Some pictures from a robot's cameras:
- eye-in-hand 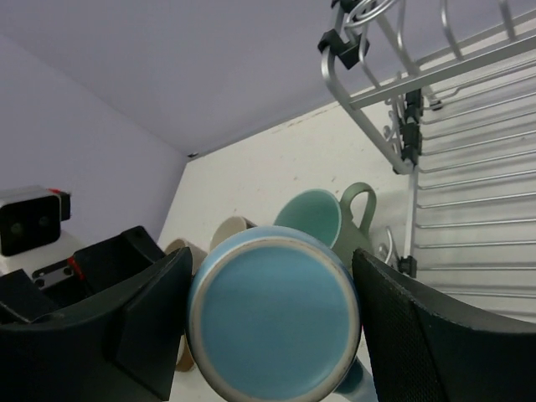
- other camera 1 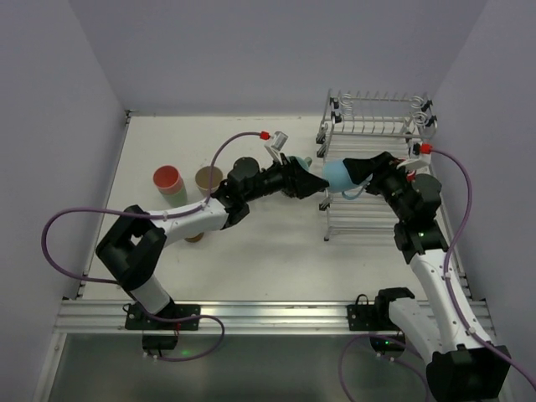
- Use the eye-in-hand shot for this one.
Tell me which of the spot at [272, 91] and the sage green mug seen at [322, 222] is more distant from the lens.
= spot at [272, 91]
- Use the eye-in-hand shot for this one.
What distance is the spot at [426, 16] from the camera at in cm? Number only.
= 48.7
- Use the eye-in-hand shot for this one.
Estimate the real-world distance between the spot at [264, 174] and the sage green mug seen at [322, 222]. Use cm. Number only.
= 27.5
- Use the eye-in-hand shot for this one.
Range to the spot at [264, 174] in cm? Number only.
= 69.0
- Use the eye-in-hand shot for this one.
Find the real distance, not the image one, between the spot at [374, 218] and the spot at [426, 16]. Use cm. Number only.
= 31.6
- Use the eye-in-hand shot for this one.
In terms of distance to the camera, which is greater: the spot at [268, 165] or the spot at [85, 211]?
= spot at [85, 211]
